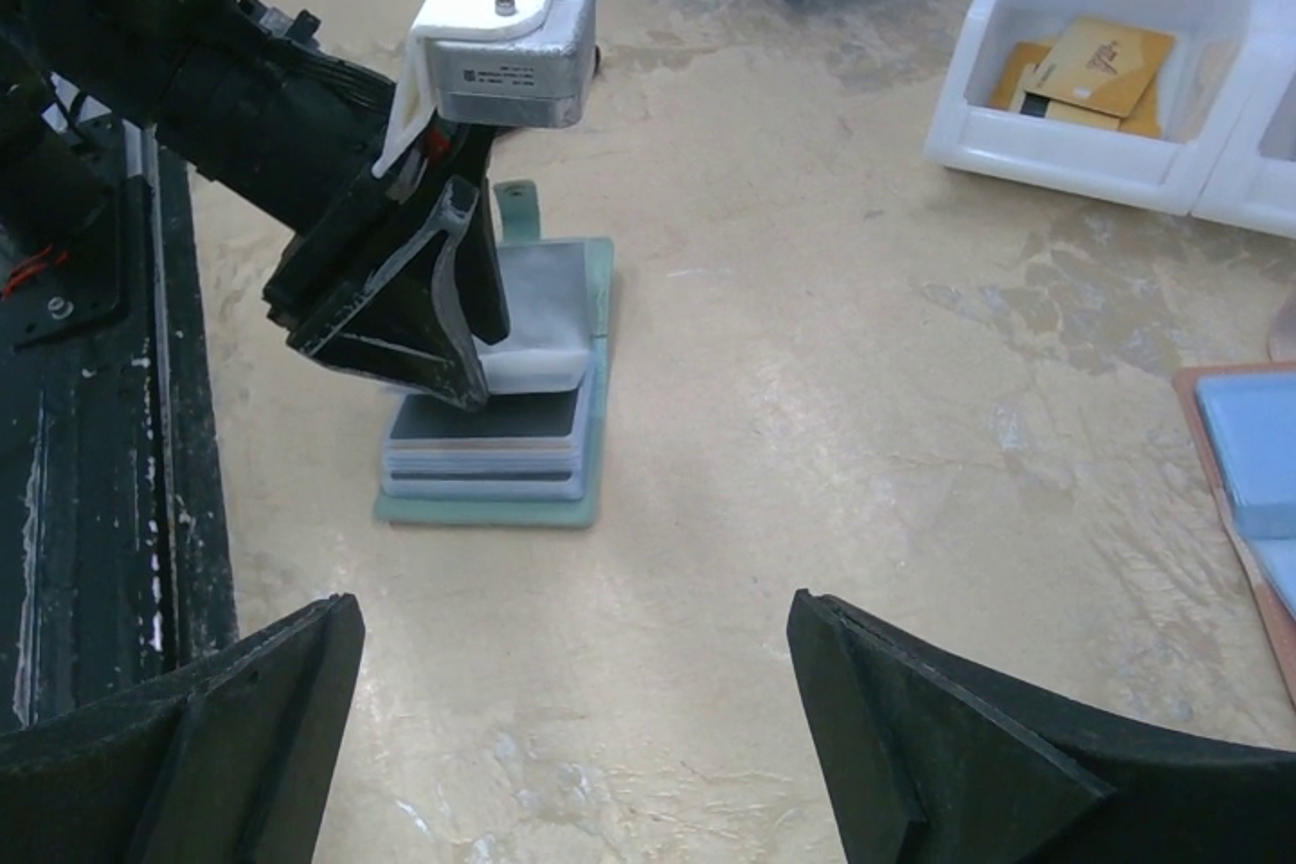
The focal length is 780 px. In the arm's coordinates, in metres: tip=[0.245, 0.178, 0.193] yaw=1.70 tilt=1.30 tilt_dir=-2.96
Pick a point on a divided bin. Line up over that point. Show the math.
Divided bin: pixel (1098, 162)
Spot straight below the gripper: (651, 786)
Error right in the picture ≈ 0.228 m
Error up in the picture ≈ 0.254 m
Picture right, in the arm's axes = (cos(yaw), sin(yaw)) = (cos(1.70), sin(1.70)) = (-0.129, 0.992)
Picture up, in the arm's axes = (-sin(yaw), cos(yaw)) = (-0.992, -0.129)
Move = error right * picture right + error up * picture up = 0.228 * (-0.129, 0.992) + 0.254 * (-0.992, -0.129) = (-0.281, 0.193) m
Goal = tip + move = (0.245, 0.178) + (-0.281, 0.193) = (-0.036, 0.371) m
Length of the move = sqrt((-0.281)^2 + 0.193^2) = 0.341 m
Already lined up (within 0.02 m)? 0.341 >= 0.02, so no
